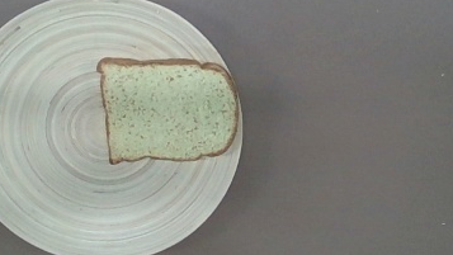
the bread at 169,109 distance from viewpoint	51.6 centimeters
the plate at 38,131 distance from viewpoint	54.4 centimeters
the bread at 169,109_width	14.1 centimeters
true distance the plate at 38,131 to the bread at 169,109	15.0 centimeters
